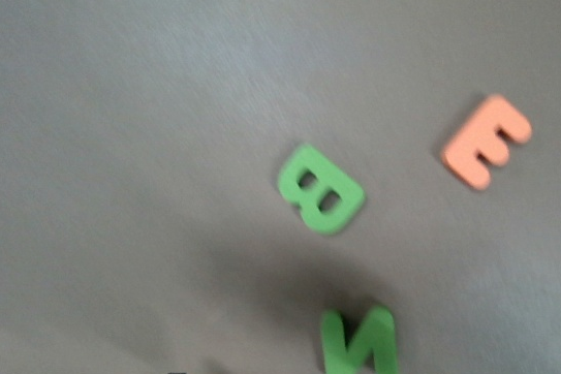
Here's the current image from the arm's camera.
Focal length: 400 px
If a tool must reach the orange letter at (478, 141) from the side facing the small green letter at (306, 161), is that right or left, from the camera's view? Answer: left
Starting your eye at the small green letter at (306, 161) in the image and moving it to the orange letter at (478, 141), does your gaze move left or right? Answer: right
